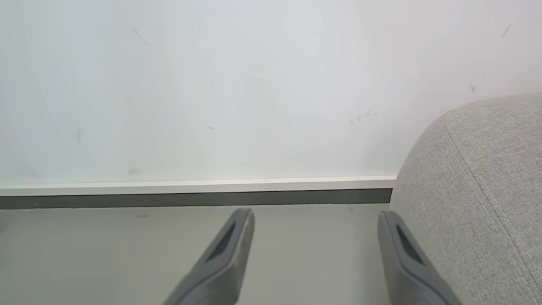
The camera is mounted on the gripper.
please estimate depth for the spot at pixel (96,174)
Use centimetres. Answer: roughly 75.1 centimetres
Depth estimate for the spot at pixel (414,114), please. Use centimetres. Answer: roughly 55.4 centimetres
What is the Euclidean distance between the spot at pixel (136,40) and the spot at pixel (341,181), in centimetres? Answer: roughly 43.9 centimetres
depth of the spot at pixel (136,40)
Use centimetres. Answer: roughly 57.9 centimetres
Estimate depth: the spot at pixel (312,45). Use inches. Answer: roughly 20.8 inches
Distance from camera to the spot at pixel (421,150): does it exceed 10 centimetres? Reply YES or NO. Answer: YES
